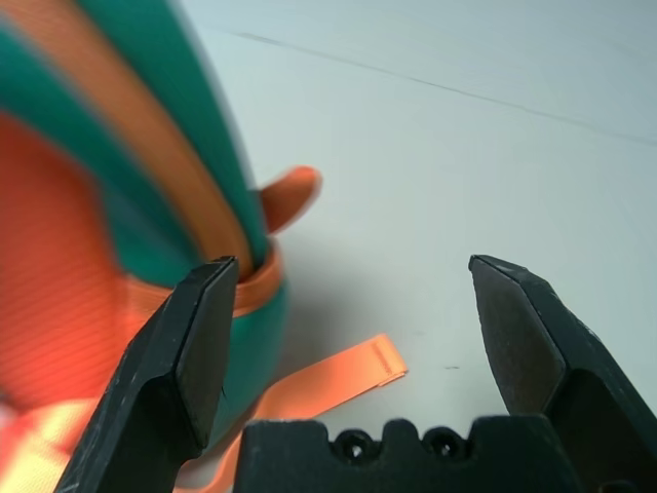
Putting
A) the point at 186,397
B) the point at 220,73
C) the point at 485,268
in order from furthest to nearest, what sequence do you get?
the point at 220,73 > the point at 485,268 > the point at 186,397

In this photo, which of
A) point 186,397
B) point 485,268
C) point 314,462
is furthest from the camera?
point 485,268

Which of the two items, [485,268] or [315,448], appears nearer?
[315,448]

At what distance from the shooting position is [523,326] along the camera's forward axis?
0.091 m

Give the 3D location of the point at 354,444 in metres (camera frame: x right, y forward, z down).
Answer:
(0.005, 0.061, 0.030)

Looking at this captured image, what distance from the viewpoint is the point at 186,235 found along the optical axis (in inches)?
4.98

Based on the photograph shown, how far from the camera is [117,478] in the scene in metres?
0.062

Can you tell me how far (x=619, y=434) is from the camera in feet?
0.222

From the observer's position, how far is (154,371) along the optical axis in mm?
74

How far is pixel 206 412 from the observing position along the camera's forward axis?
0.090m

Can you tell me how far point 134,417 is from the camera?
68 mm

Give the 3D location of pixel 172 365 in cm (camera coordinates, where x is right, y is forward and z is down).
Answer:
(-2.8, 7.6, 2.2)

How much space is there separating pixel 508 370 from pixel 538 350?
1.5cm

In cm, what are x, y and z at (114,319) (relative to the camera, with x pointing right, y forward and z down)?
(-7.5, 14.5, 2.7)

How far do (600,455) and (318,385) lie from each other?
15.7cm

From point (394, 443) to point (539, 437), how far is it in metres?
0.022

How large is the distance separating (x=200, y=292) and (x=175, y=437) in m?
0.031

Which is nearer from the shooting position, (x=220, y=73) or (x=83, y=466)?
(x=83, y=466)

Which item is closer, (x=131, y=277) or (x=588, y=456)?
(x=588, y=456)

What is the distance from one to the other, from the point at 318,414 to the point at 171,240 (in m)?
0.126

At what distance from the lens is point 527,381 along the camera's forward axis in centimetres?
8.9

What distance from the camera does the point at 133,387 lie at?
0.233 ft
